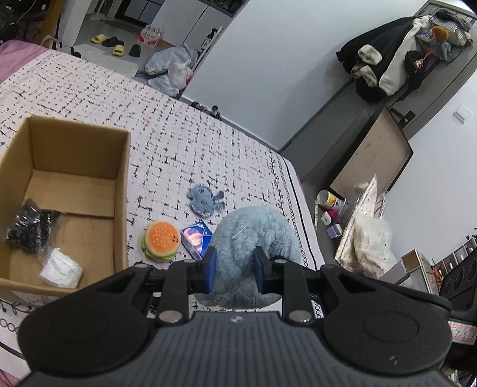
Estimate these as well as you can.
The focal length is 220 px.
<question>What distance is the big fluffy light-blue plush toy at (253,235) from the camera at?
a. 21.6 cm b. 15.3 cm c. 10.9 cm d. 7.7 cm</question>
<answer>b. 15.3 cm</answer>
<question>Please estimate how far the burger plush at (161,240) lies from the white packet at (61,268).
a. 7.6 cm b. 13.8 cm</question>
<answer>b. 13.8 cm</answer>
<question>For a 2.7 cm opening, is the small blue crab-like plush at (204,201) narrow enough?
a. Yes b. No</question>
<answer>b. No</answer>
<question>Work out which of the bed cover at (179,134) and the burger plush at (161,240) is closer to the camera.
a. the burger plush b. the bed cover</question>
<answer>a. the burger plush</answer>
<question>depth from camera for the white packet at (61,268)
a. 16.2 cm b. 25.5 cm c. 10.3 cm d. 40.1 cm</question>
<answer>a. 16.2 cm</answer>
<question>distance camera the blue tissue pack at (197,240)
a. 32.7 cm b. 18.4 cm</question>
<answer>a. 32.7 cm</answer>
